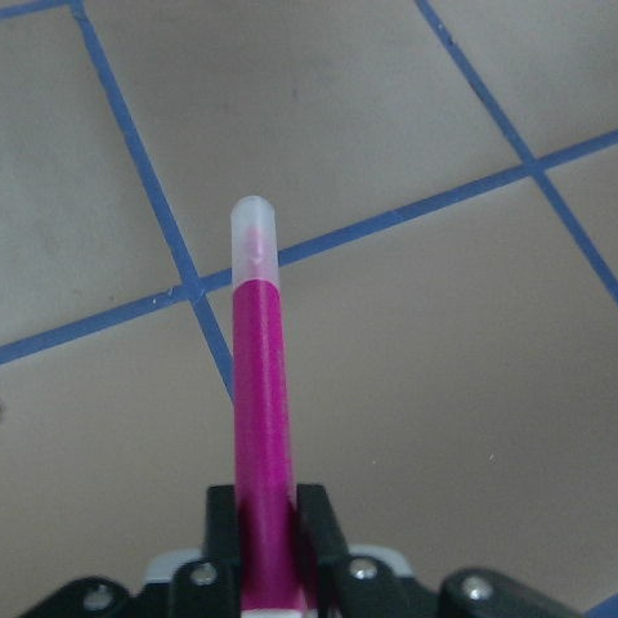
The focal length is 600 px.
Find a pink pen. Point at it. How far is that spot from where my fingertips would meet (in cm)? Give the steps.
Where the fingertips would meet: at (266, 528), depth ≈ 16.0 cm
Pink pen: at (265, 501), depth ≈ 14.7 cm
Ahead = object depth - fingertip depth = 14.7 - 16.0 = -1.3 cm
Right of the fingertips ≈ -0.1 cm
Down from the fingertips ≈ -1.2 cm
Total distance = √(ahead² + right² + down²) = √((-1.3)² + (-0.1)² + (-1.2)²) = 1.8 cm
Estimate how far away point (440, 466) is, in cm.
31.7
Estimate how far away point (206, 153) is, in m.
0.38
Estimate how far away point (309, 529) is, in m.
0.14
